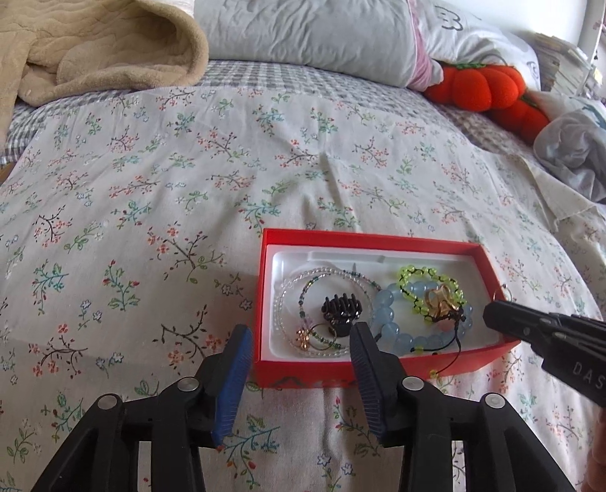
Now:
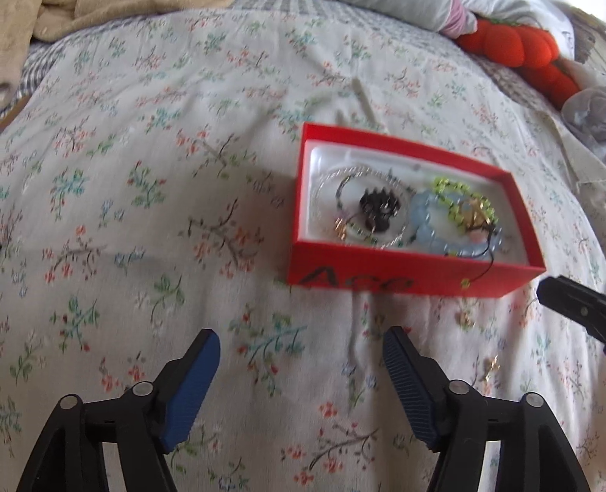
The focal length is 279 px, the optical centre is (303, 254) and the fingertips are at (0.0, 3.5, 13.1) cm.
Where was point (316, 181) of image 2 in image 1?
[279, 288]
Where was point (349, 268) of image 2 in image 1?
[314, 377]
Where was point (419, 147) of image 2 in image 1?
[382, 238]
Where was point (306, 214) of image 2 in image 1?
[269, 326]
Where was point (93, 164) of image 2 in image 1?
[70, 258]
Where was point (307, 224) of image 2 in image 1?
[270, 337]
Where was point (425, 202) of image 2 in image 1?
[389, 300]
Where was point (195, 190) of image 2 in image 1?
[167, 294]
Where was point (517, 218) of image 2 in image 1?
[488, 291]
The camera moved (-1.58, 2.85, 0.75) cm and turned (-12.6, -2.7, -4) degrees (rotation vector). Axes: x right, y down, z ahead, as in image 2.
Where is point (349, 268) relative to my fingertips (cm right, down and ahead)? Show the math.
In image 1: (314, 377)
Lens distortion: too large to triangulate
Depth ~ 15.2 cm
Right of the camera = (x - centre x) * depth / focal length = (349 - 303) * 15.2 / 279 = 2.5 cm
Down from the camera = (y - centre y) * depth / focal length = (268 - 254) * 15.2 / 279 = 0.8 cm
From the fingertips = (right, down, depth) - fingertips = (2.5, 0.8, 15.2) - (0.0, 3.5, 13.1) = (2.5, -2.7, 2.1) cm
Between the fingers? no
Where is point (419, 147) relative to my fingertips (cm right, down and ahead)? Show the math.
In image 1: (382, 238)
Lens distortion: too large to triangulate
Depth ~ 17.9 cm
Right of the camera ~ 8.4 cm
Down from the camera ~ -7.8 cm
From the fingertips = (right, down, depth) - fingertips = (8.4, -7.8, 17.9) - (0.0, 3.5, 13.1) = (8.4, -11.3, 4.8) cm
Between the fingers? no
